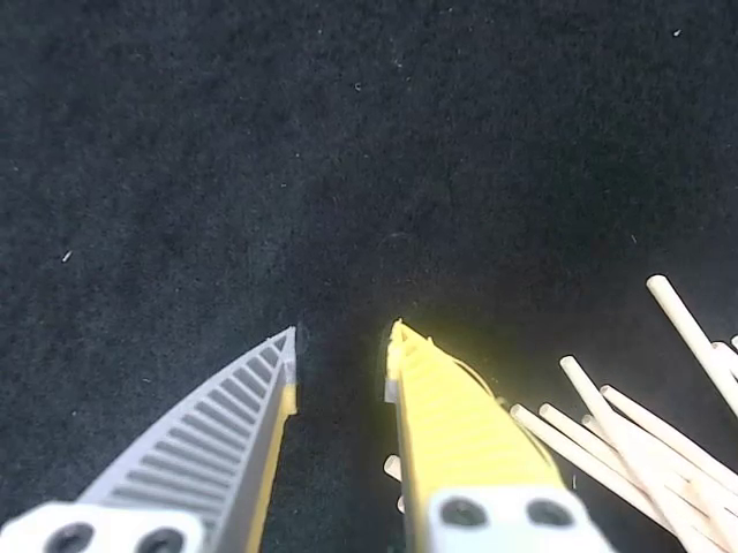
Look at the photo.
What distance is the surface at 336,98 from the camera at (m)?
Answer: about 0.151 m
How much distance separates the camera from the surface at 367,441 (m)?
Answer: about 0.155 m
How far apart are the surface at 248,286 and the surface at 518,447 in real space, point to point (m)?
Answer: about 0.087 m
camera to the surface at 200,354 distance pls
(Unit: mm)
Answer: about 150 mm
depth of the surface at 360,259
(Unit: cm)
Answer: about 15.3 cm
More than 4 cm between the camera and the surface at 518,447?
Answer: yes
